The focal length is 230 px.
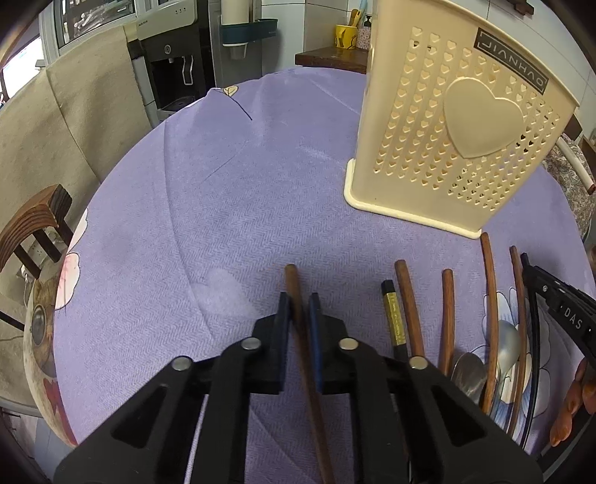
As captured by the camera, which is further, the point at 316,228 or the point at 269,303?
the point at 316,228

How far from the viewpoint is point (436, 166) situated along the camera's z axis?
12.1 cm

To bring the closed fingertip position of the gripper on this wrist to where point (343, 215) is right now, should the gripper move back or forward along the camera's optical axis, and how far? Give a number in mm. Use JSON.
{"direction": "forward", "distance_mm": 36}

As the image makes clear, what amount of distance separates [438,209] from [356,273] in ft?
0.28

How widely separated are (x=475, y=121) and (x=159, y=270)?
218mm

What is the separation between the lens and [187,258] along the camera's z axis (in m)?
0.14

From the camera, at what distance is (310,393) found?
0.10 meters

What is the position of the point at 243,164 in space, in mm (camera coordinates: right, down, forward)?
(-49, -69, 195)

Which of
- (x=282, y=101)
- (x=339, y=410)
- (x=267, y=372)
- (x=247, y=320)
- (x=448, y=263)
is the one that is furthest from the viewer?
(x=282, y=101)

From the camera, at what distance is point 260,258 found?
14.5cm

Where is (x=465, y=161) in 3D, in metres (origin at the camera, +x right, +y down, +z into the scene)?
(0.105, -0.050, 0.108)

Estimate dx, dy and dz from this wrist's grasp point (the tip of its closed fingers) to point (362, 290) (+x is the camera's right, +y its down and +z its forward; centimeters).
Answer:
(4.0, -0.4, 0.4)

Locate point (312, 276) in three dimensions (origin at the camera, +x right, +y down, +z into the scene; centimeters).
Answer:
(0.9, 2.2, 13.9)

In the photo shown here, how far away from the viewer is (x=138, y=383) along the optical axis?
0.09 meters

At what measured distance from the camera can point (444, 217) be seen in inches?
6.12

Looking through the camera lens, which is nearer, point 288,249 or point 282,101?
point 288,249

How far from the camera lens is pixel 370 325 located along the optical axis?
0.403 feet

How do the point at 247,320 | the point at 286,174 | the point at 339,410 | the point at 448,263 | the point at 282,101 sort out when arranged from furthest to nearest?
the point at 282,101 → the point at 286,174 → the point at 448,263 → the point at 247,320 → the point at 339,410

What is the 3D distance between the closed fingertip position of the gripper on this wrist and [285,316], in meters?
0.03

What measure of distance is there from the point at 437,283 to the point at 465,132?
10.1 centimetres

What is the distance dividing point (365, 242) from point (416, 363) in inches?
3.99

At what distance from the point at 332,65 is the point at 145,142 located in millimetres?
553

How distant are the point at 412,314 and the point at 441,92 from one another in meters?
0.13

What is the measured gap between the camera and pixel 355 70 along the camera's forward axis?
490 mm

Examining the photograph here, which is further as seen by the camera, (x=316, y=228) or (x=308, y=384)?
(x=316, y=228)

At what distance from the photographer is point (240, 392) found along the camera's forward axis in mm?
51

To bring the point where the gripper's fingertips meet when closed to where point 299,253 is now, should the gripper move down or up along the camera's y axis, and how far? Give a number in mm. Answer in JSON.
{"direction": "up", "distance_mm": 27}
